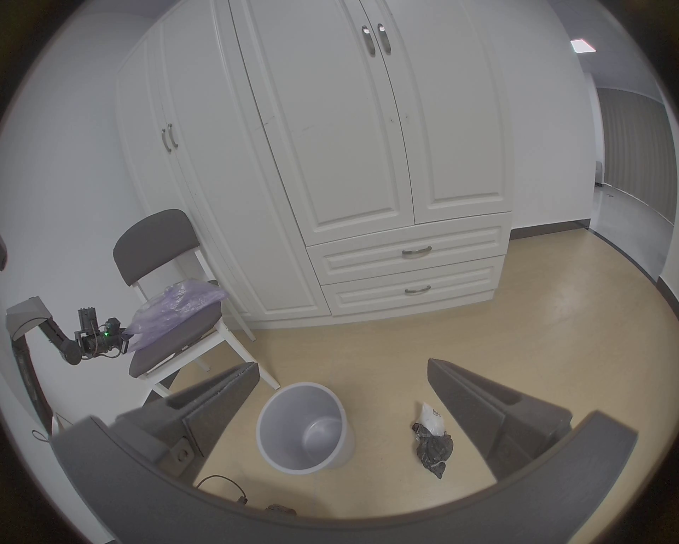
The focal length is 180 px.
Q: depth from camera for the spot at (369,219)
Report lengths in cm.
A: I'd estimate 59.7 centimeters.
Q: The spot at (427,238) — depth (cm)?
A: That's 60.8 centimeters.
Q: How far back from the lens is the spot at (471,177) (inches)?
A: Depth: 18.7 inches.
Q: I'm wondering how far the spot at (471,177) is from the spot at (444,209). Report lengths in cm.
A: About 14.1 centimeters apart.
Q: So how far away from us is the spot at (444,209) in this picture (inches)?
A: Estimated at 21.5 inches.
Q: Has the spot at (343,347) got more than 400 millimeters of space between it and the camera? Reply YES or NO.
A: YES
